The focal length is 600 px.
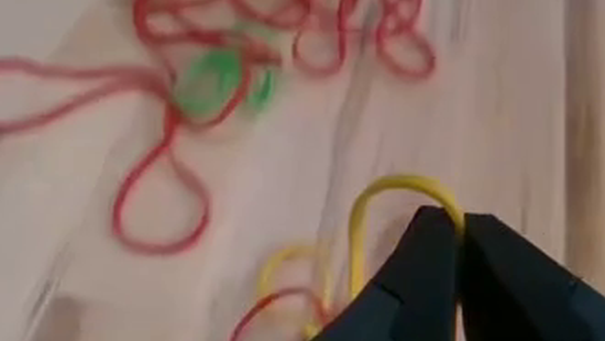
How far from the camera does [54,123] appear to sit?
249 millimetres

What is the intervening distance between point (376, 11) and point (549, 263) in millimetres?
220

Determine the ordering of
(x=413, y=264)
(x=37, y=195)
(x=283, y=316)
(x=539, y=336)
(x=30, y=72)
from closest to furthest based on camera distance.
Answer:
(x=539, y=336) < (x=413, y=264) < (x=283, y=316) < (x=37, y=195) < (x=30, y=72)

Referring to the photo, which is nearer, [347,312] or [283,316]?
[347,312]

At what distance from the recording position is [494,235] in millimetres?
88

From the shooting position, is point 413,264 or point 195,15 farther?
point 195,15

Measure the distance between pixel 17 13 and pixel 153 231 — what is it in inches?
4.86

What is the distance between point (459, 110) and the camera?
253mm

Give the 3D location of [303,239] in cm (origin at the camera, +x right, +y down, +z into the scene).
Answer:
(0.1, 2.5, 22.4)

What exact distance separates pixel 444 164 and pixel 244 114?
84 millimetres

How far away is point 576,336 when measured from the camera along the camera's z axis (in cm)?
5.9

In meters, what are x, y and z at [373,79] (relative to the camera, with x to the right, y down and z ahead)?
(0.031, -0.040, 0.260)

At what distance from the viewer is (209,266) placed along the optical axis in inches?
8.66

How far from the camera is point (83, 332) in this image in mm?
210

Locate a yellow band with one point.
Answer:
[395, 202]

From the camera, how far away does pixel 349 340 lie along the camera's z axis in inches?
2.45

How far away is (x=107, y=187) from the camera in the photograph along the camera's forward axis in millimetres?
235

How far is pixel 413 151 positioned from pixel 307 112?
0.05 meters
